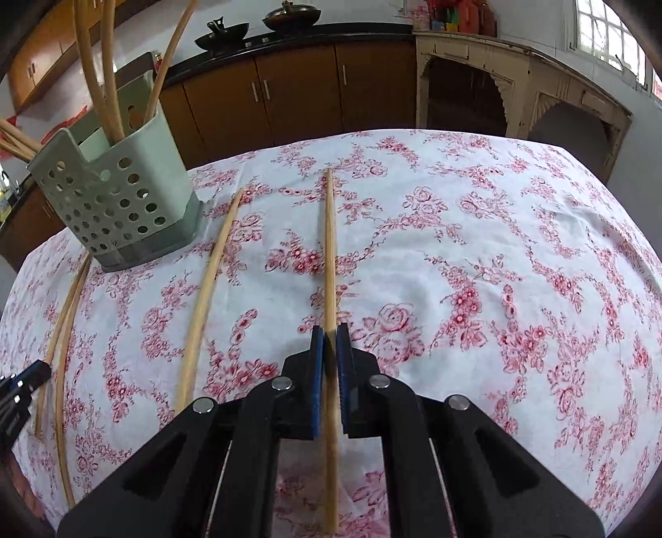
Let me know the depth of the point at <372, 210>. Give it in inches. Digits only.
7.6
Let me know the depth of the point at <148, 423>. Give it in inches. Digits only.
4.0
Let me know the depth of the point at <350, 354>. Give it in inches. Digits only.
3.6
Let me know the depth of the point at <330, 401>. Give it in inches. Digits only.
4.3
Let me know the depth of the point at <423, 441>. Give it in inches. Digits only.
1.9
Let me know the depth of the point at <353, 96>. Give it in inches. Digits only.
42.5
